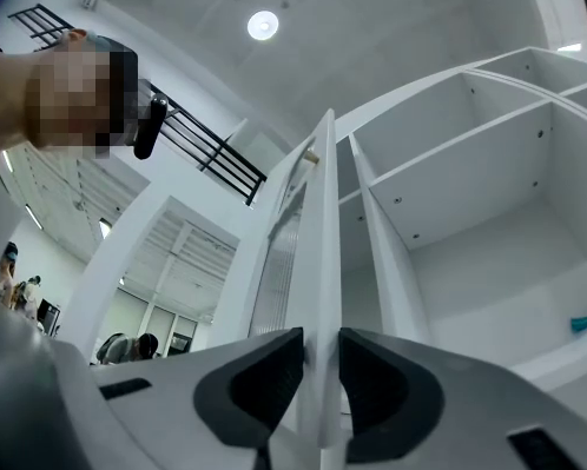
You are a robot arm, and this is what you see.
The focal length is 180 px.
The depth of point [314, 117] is 319 cm.
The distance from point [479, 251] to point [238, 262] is 151 cm.
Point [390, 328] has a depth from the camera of 14 cm.
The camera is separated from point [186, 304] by 458 cm.
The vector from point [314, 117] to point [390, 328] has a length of 391 cm.
